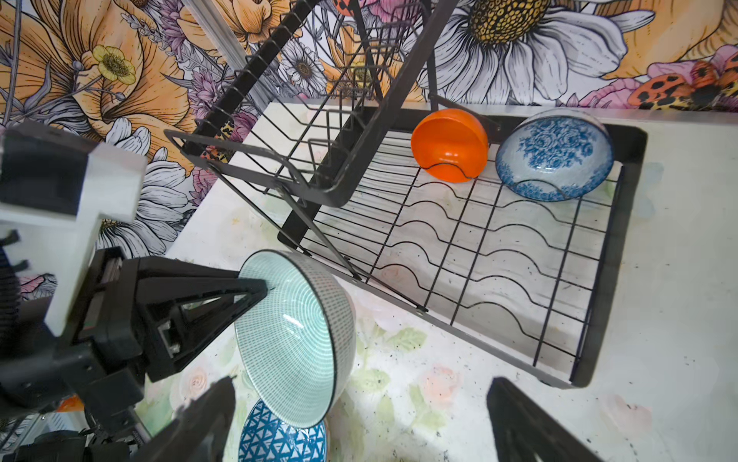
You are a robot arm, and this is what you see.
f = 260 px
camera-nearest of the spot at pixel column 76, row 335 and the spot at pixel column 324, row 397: the spot at pixel column 76, row 335
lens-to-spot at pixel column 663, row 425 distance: 9.5 inches
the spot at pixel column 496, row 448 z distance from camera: 3.6 inches
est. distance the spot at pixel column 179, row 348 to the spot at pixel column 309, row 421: 3.9 inches
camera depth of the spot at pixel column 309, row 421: 6.6 inches
